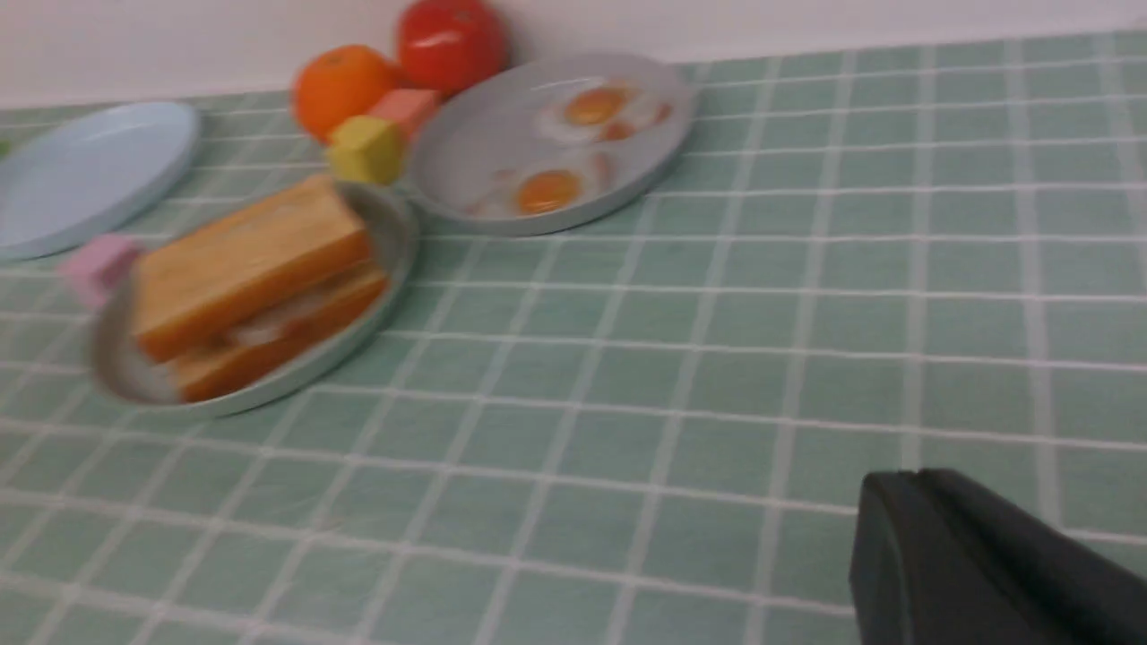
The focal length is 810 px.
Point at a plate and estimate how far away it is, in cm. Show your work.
Pixel: (479, 140)
Endpoints: (410, 183), (694, 106)
Size in pixels = √((694 − 410)² + (183 − 106)²) = 294 px
Actual size ≈ 18.5 cm
Depth = focal length × actual size / size in pixels = 810 × 18.5 / 294 = 51.0 cm
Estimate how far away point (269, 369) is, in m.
0.43
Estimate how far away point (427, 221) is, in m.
0.51
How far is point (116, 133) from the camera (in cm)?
67.9
